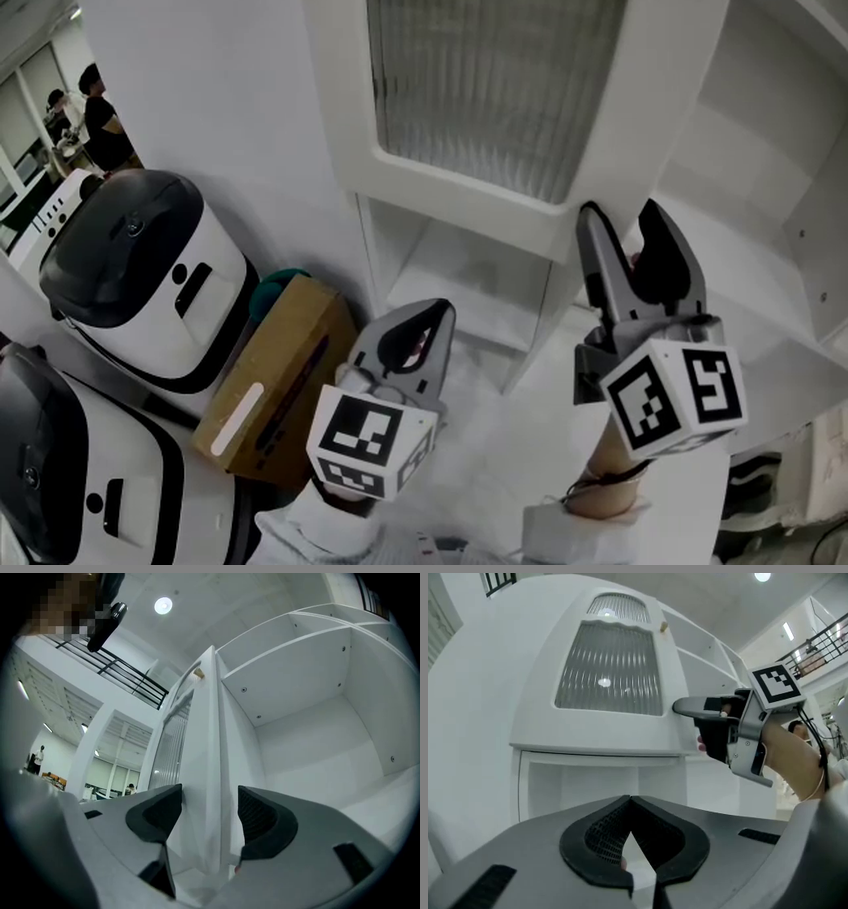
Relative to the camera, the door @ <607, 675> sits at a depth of 197 mm.
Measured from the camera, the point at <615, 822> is 84 mm away.
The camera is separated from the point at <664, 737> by 197 mm.
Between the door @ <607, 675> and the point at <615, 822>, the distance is 215 mm.
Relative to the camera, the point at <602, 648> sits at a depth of 205 mm.
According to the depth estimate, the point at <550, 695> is 147 mm from the camera.
